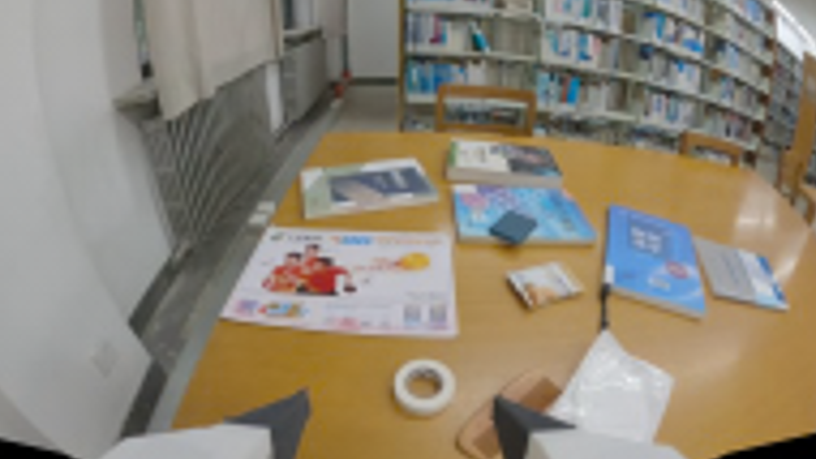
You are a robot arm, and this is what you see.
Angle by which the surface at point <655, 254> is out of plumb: 90°
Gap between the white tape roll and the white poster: 0.057 metres
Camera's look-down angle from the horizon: 35°
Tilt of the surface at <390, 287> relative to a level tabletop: 1°
